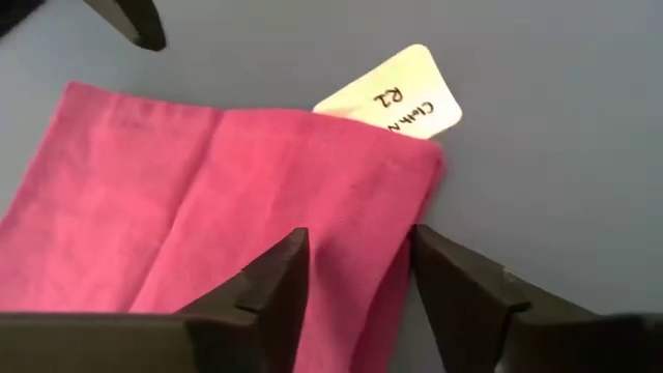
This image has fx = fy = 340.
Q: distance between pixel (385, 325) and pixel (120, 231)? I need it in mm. 133 mm
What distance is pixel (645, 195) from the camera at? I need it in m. 0.089 m
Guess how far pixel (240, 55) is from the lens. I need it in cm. 17.5 cm
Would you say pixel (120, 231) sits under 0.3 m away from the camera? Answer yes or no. Yes
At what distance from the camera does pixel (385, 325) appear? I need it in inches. 4.1 in
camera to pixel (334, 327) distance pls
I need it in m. 0.108 m
